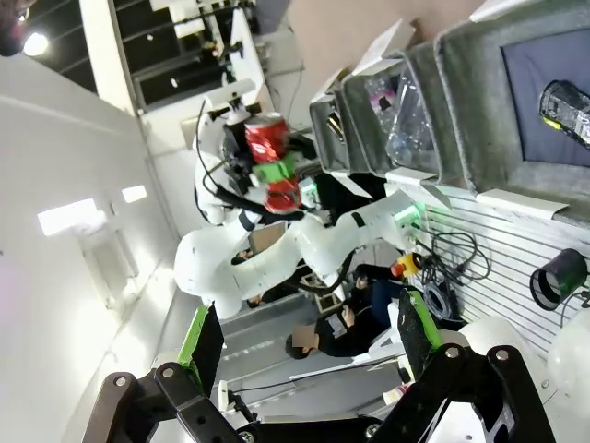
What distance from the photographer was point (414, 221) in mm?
913

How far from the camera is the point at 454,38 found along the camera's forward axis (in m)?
0.329
